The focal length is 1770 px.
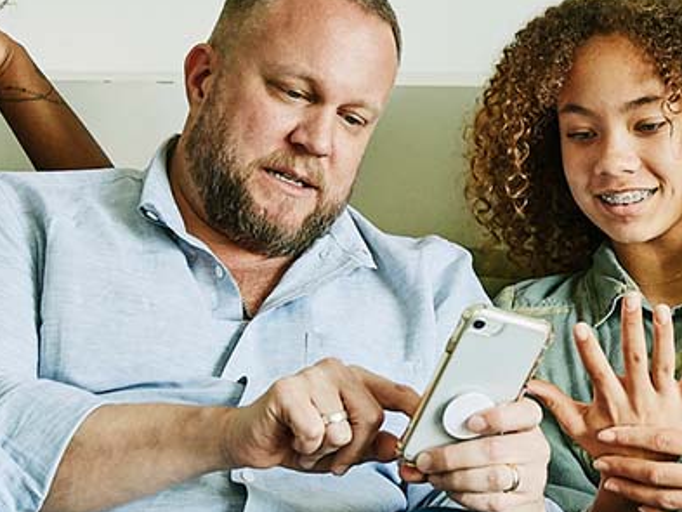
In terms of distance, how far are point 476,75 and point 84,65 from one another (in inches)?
22.1

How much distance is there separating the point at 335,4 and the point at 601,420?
0.50 meters

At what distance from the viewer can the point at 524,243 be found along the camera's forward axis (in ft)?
6.83

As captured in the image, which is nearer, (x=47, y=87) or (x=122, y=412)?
(x=122, y=412)

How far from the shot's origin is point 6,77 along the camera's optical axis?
2.13 metres

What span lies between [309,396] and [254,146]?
385 millimetres

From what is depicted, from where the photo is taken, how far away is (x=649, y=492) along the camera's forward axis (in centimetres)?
158

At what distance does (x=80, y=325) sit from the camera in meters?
1.71

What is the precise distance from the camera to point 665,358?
1590 millimetres

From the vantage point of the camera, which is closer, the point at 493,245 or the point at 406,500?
the point at 406,500

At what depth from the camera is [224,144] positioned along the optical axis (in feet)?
5.86

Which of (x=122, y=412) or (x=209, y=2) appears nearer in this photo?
(x=122, y=412)

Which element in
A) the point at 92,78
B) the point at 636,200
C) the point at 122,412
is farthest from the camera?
the point at 92,78

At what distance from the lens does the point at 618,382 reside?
5.31 feet

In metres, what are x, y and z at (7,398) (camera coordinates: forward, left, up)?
(1.56, 0.29, -0.13)

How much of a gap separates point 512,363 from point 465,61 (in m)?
1.16

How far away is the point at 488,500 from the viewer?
1.52m

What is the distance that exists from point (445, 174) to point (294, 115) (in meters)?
0.54

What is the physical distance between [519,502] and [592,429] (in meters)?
0.12

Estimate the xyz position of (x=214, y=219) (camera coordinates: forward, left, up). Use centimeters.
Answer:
(181, 13, 4)

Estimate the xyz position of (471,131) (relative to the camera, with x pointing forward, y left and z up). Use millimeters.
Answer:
(2151, -158, 151)

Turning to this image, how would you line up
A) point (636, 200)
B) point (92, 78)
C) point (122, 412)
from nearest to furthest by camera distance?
1. point (122, 412)
2. point (636, 200)
3. point (92, 78)

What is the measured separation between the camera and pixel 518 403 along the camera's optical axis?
1509 millimetres
